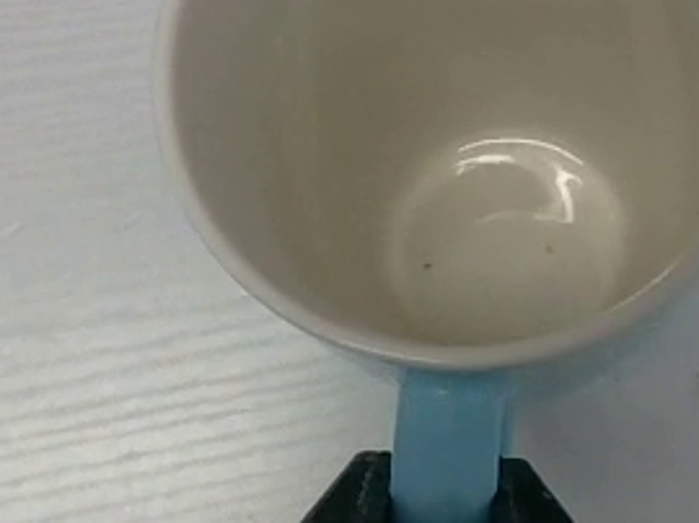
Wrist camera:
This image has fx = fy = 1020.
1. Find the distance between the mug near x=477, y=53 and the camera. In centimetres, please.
17.5 centimetres
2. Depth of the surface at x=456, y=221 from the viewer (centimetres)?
19.1 centimetres
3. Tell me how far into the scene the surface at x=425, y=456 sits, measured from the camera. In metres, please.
0.125 metres
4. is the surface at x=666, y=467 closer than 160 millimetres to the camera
no
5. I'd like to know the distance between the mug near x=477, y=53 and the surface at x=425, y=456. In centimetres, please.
7.8 centimetres
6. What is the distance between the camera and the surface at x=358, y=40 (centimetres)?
16.7 centimetres
